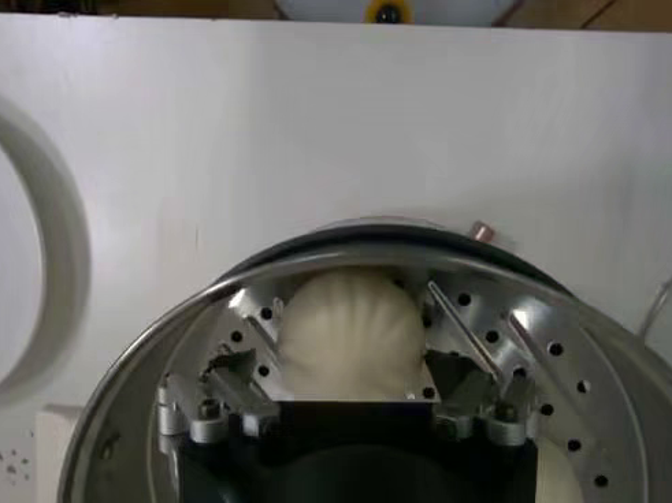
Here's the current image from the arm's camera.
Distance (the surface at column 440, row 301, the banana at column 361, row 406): No banana in this image.
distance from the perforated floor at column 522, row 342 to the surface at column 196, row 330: 0.175 m.
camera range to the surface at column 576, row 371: 0.235 m.
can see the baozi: Yes.
